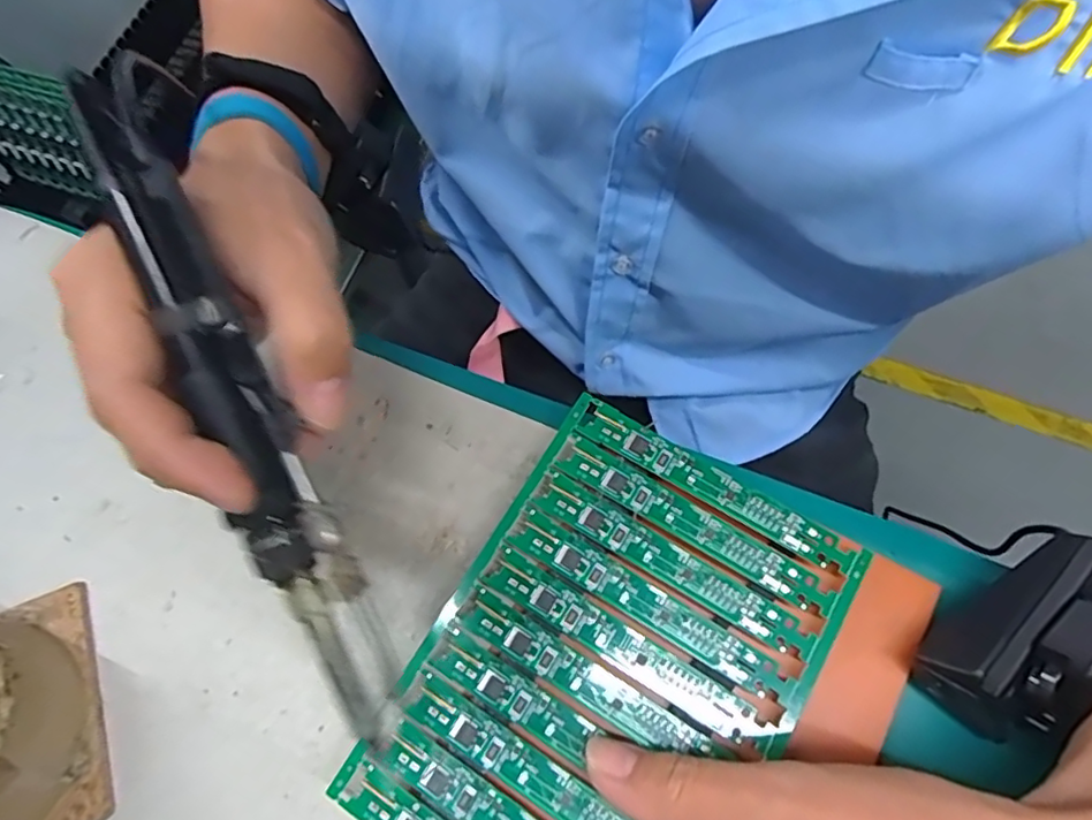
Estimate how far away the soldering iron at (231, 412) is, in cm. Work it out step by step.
Edges: (123, 49), (381, 751)
True span across the line of sight ≈ 22.0 cm
Span in the image = √((381 - 123)² + (751 - 49)²) = 748 px
Focal length ≈ 650 px
Depth = focal length × true span / span in the image = 650 × 22.0 / 748 = 19.1 cm
